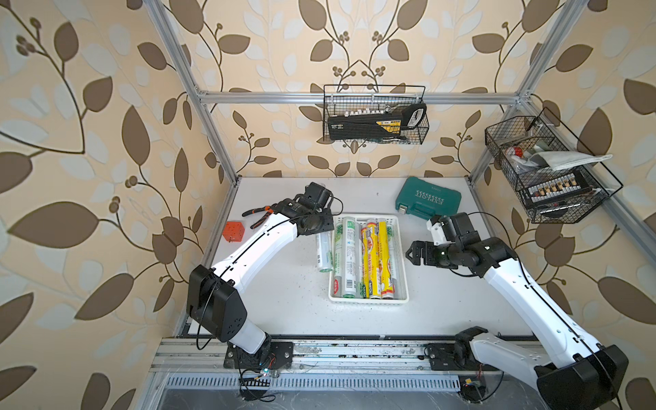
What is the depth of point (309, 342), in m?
0.784
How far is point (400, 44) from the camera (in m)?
0.812
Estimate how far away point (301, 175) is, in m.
1.262
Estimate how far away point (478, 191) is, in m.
1.242
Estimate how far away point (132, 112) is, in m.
0.674
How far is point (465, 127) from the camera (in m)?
1.050
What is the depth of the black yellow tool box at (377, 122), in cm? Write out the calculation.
Edges: (376, 108), (378, 137)
Actual span ≈ 9.5 cm
Apparent span = √((378 - 376)² + (137 - 108)²) = 29 px
Focal length ≈ 250 px
Distance from the camera = focal length · actual span / apparent span = 250 · 9.5 / 29 = 81.9 cm
